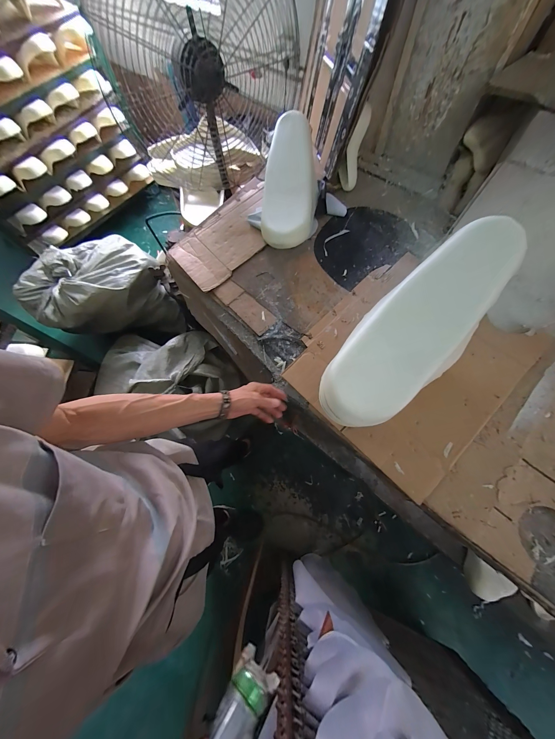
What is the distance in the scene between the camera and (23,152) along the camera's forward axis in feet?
5.064

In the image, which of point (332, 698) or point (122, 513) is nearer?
point (122, 513)

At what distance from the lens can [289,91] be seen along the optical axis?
122.9 centimetres

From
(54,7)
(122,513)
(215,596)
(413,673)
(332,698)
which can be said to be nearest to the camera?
(122,513)

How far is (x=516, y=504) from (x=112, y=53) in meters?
2.932

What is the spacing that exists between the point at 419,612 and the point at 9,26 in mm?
3472

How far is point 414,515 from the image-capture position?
1.116 m

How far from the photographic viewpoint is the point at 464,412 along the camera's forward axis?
66.9cm

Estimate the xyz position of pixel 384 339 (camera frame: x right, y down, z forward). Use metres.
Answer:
(0.214, -0.060, 0.505)

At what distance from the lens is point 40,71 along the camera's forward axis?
4.625ft

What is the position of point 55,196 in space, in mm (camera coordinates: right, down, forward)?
(-1464, -1142, 1661)

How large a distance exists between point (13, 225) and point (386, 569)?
302.6 centimetres

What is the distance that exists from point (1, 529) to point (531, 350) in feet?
3.521

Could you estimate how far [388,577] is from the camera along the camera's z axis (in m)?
1.185

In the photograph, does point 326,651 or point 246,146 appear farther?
point 246,146

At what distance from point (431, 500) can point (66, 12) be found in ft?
9.709

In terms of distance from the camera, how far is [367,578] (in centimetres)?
120.5

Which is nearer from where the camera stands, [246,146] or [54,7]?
[246,146]

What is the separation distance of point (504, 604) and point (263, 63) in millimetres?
2406

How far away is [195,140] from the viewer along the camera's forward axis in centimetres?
97.7

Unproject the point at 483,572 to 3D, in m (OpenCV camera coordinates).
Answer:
(0.797, 0.787, 0.974)

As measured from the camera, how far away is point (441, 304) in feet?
1.537

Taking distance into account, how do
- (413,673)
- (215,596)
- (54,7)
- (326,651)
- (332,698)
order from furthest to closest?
(54,7)
(215,596)
(413,673)
(326,651)
(332,698)
